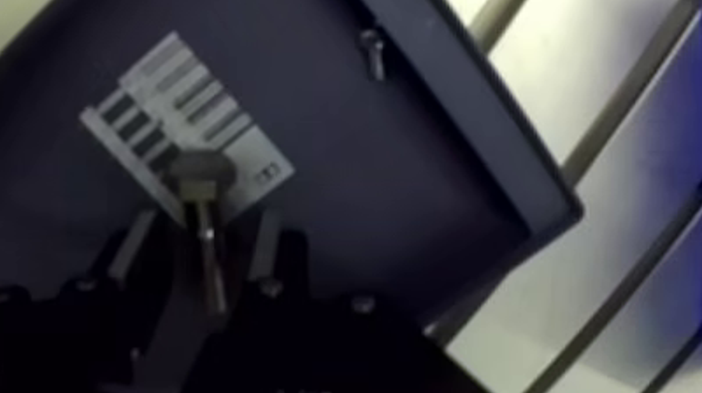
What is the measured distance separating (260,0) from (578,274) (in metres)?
0.135

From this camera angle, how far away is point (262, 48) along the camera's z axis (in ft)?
0.551

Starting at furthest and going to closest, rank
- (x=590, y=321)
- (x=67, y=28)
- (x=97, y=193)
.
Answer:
(x=590, y=321)
(x=97, y=193)
(x=67, y=28)

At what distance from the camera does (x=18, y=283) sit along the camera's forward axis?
7.49 inches

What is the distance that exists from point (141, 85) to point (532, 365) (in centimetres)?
16.3

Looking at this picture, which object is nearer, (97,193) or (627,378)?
(97,193)

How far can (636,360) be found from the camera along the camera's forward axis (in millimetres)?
238

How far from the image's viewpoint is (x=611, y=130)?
0.199m

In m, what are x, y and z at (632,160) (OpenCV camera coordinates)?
(0.090, -0.011, 0.201)

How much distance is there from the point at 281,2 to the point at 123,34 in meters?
0.042

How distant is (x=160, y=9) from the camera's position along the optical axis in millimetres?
161

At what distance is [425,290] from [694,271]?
109 millimetres

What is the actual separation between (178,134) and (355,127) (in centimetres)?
4.7

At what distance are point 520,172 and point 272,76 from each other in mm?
68

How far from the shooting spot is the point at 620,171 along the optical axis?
20.2cm

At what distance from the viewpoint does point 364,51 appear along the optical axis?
0.170m

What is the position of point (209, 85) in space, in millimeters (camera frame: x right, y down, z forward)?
(-37, -29, 170)

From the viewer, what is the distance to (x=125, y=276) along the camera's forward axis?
137mm

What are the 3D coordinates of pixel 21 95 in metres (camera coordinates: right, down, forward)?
(-0.089, -0.027, 0.166)

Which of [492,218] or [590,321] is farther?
[590,321]

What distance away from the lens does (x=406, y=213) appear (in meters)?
0.192

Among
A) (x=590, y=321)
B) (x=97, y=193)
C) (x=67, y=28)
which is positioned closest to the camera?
(x=67, y=28)

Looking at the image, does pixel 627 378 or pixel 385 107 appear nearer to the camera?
pixel 385 107
